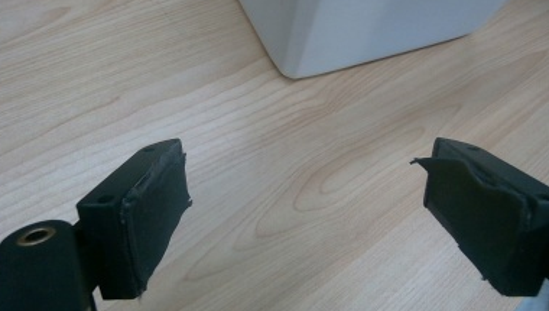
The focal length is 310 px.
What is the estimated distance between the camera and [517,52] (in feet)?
1.000

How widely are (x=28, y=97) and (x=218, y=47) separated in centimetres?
13.3

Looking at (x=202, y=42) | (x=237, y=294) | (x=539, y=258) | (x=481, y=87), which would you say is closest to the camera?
(x=539, y=258)

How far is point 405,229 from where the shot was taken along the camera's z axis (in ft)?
0.675

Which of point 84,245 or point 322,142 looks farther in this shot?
point 322,142

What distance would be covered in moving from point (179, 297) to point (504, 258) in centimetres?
15.5

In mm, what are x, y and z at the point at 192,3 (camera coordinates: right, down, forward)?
(-68, -127, 266)

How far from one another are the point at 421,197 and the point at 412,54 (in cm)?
13.8

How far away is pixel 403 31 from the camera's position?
240 millimetres

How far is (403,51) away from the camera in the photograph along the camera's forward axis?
0.269 meters

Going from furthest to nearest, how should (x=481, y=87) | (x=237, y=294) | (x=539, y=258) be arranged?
(x=481, y=87) > (x=237, y=294) > (x=539, y=258)

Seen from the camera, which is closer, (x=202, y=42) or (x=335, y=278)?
(x=335, y=278)

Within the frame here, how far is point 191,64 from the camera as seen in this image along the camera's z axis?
239 millimetres

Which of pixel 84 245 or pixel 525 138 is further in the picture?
pixel 525 138

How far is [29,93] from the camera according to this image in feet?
0.688

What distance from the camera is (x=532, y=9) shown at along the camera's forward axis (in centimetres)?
34.1

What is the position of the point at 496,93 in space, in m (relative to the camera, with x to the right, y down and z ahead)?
(0.200, -0.056, 0.275)

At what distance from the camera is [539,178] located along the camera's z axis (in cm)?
24.1

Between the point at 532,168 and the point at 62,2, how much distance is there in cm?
39.2

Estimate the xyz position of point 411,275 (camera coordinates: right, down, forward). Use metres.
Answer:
(0.086, 0.076, 0.193)

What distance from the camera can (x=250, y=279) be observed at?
17.9 cm

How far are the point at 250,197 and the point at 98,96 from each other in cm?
12.5

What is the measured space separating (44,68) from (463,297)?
0.315 metres
